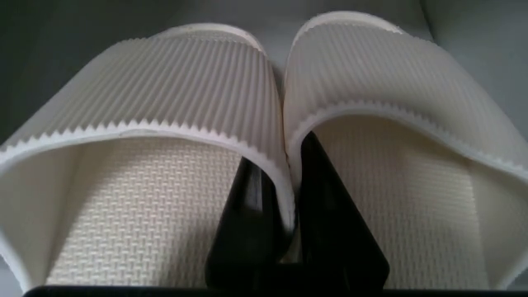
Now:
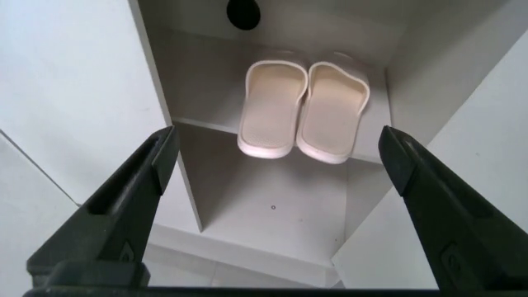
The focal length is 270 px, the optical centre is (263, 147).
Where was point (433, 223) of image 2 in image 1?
on the gripper
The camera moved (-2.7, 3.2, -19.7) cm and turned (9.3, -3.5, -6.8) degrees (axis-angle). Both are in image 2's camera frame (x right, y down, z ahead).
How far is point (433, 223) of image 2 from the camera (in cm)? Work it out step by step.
Same point in image 1: it moves with the camera, so can't triangulate
Depth by eye ≈ 9.0 cm
